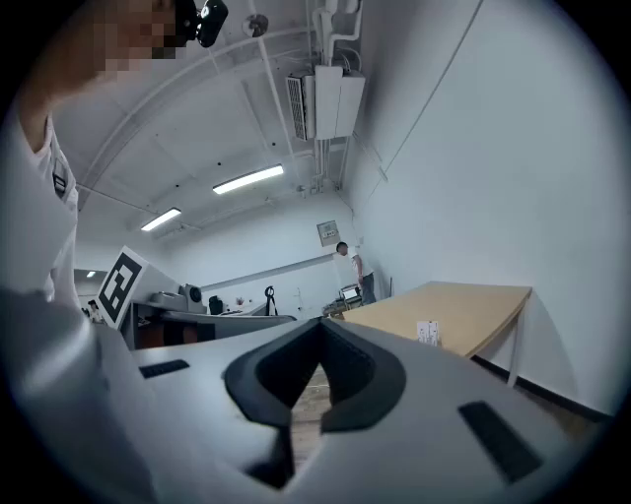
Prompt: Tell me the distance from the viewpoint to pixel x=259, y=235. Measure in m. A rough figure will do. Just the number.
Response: 3.5

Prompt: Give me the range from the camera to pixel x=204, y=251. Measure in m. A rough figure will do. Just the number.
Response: 3.5

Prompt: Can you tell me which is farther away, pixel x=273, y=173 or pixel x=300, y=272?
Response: pixel x=300, y=272

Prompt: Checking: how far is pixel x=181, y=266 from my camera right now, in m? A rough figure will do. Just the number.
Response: 3.5

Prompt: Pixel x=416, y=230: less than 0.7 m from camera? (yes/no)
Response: No

